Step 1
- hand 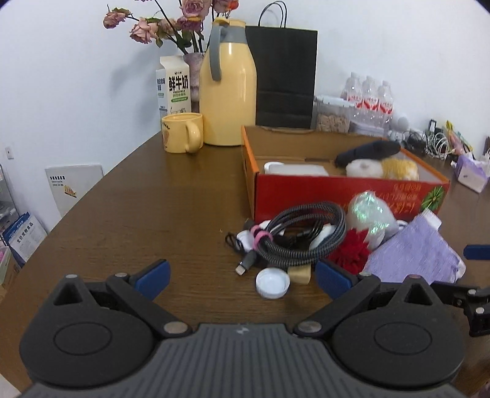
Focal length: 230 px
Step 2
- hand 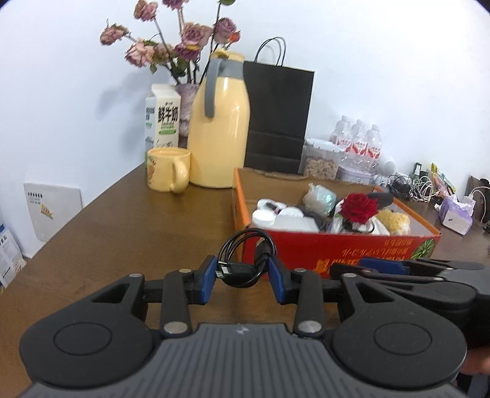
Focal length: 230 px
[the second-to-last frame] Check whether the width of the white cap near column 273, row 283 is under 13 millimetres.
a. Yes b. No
b.
